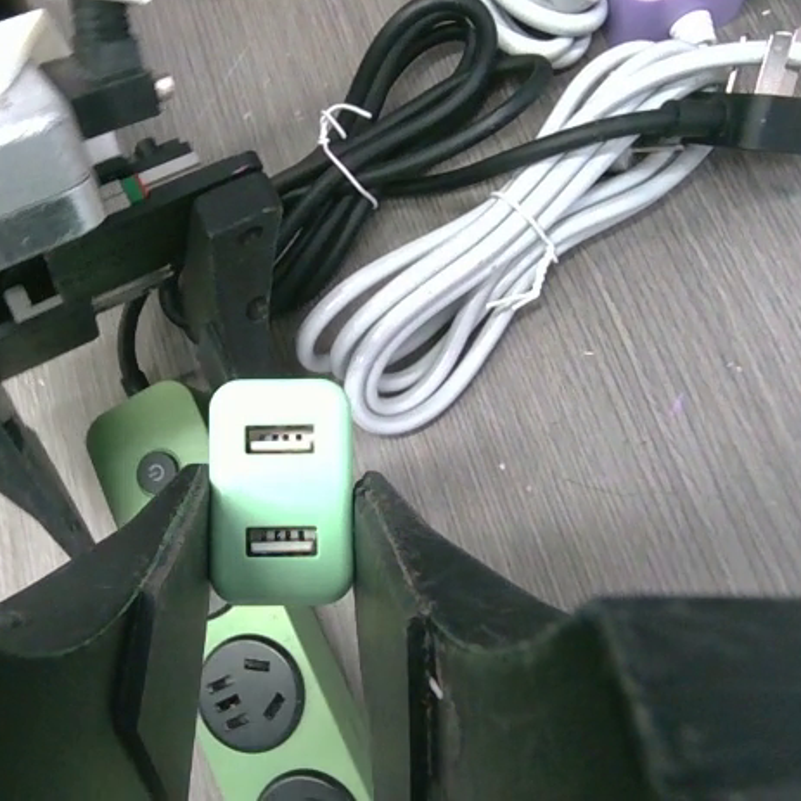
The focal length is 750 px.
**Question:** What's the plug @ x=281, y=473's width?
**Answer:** 2.4 centimetres

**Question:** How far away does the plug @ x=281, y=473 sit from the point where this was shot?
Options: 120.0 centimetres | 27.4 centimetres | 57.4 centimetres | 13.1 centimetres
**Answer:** 13.1 centimetres

